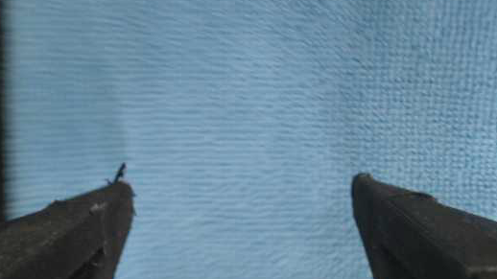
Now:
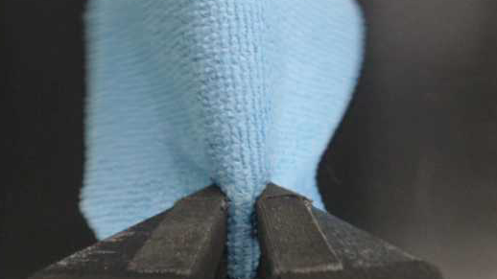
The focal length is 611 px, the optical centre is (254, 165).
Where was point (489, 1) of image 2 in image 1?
out of view
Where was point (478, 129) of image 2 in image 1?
out of view
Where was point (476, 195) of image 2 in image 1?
out of view
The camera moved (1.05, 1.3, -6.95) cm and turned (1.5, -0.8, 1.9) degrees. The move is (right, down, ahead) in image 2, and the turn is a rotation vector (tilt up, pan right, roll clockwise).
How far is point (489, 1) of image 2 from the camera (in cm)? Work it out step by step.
In image 1: out of view, so can't triangulate
Depth by eye: about 23.7 cm
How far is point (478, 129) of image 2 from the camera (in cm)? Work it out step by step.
In image 1: out of view, so can't triangulate
Depth by eye: about 24.5 cm
